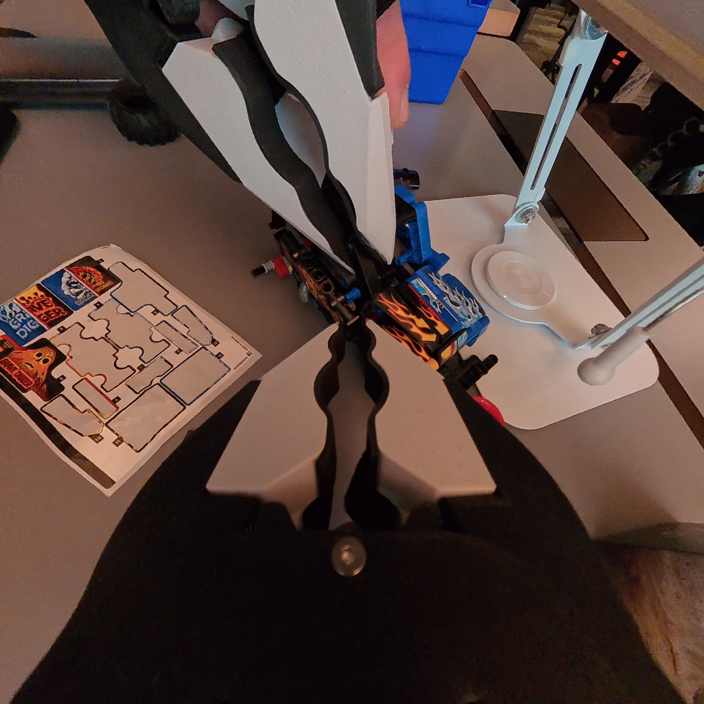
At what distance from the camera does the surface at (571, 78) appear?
0.19 meters.
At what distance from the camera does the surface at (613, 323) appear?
0.25 meters.
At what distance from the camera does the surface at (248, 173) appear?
0.12 meters.
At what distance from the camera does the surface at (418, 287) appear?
0.16 meters.
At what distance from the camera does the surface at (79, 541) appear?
0.14 meters.
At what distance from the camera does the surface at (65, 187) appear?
0.24 meters.
